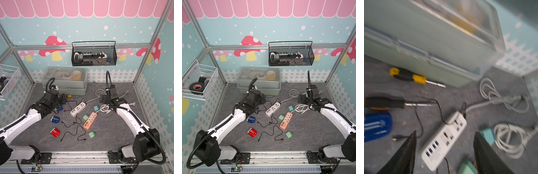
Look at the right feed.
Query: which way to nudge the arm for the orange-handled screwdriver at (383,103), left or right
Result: left
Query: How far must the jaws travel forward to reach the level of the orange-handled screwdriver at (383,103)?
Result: roughly 13.5 centimeters
